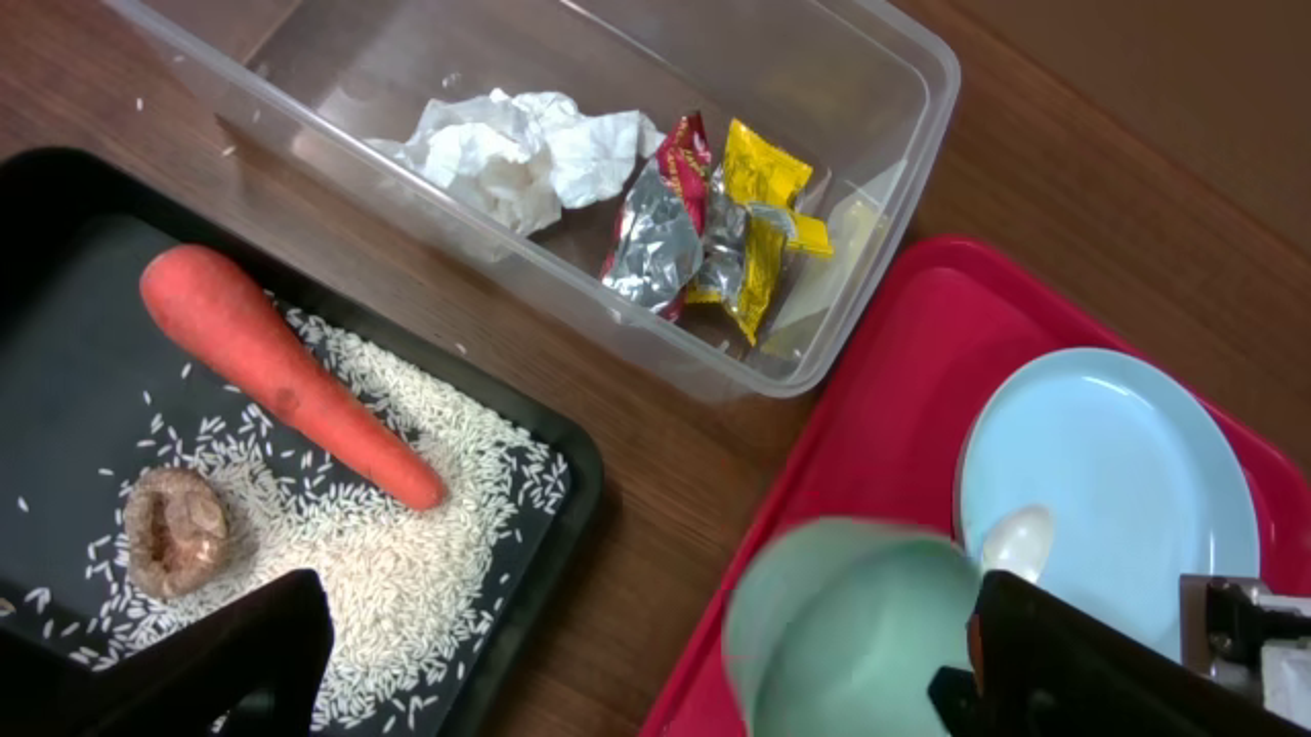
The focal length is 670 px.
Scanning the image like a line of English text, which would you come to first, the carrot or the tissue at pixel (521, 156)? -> the carrot
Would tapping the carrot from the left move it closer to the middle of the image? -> yes
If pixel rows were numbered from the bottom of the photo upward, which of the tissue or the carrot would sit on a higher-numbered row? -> the tissue
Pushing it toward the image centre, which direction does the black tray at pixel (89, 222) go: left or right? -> right
